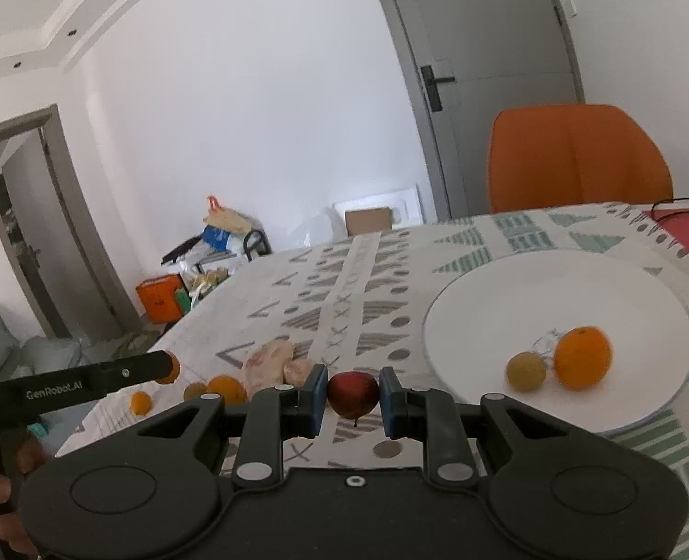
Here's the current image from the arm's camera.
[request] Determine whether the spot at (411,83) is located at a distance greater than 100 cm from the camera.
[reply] Yep.
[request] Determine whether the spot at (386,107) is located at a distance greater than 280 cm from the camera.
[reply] Nope.
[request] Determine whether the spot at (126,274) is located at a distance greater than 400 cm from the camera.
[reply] Nope.
